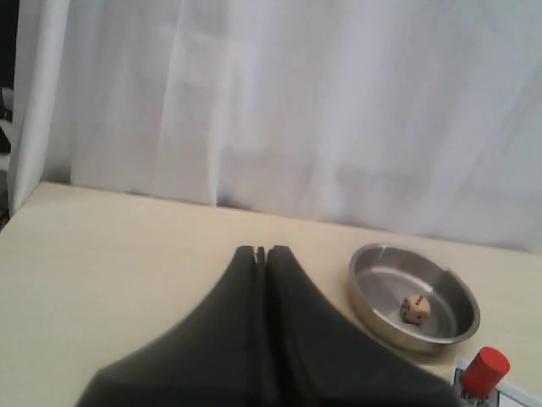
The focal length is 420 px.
Does the steel bowl @ column 381, row 264 or the die @ column 415, row 309 sit farther from the camera? the steel bowl
How wide is the die @ column 415, row 309, so I know how far to open the claw? Spell it out. four centimetres
